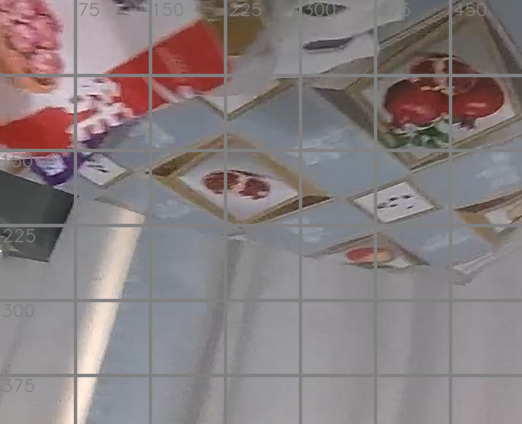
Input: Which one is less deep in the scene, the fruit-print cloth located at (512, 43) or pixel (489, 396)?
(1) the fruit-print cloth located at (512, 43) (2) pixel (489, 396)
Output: 1
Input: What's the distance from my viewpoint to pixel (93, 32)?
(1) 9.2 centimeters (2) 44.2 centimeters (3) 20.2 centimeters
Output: 3
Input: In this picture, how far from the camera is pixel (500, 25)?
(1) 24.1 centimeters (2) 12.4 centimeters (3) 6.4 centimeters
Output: 1
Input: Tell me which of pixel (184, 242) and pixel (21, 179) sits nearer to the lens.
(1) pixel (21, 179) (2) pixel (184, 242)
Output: 1
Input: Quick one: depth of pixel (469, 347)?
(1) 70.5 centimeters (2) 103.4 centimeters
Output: 2
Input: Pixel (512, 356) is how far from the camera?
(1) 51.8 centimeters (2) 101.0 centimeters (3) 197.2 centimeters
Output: 2
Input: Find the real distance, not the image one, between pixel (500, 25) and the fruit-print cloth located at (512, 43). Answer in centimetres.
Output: 1.7 centimeters
